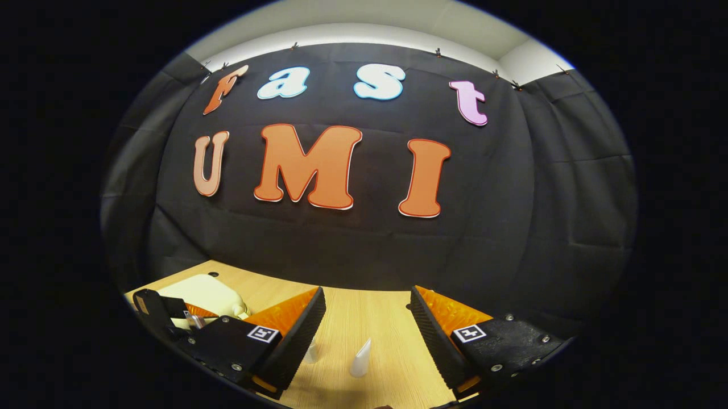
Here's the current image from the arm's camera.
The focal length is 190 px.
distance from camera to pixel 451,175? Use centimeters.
The depth is 58.7 centimeters.
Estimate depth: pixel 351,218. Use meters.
Roughly 0.588 meters.
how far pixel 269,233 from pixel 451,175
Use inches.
About 27.2 inches.
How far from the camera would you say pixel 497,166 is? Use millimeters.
587 millimeters, roughly.
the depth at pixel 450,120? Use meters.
Looks like 0.549 meters.
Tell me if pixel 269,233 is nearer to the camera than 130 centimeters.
Yes.
